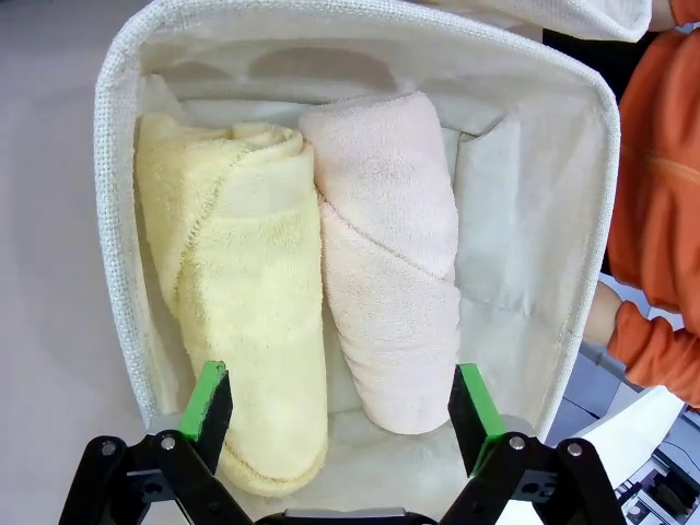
### Depth of the pale yellow towel near <242, 329> from the viewer? Reply in plain English.
About 16.7 cm from the camera.

### Need depth of the point at <304, 417> from the camera. Reply in plain English.
Approximately 20.6 cm.

### How do the point at <108, 62> and the point at <395, 417> compare, which is closer to the camera? Reply in plain English.
Should be the point at <108, 62>.

### the point at <199, 465> or the point at <586, 235> nearer to camera
Reply in plain English.
The point at <199, 465> is closer to the camera.

### Who is nearer to the camera, the point at <392, 50> or the point at <304, 116>? Reply in plain English.
Should be the point at <392, 50>.

### What's the 3D distance the pale yellow towel near <242, 329> to the point at <395, 417>? Reply in plain English.
Close to 13.2 cm.

### Based on this photo, what's the distance between the point at <199, 465> and the point at <304, 116>? Reply in plain English.
Estimated: 15.6 cm.

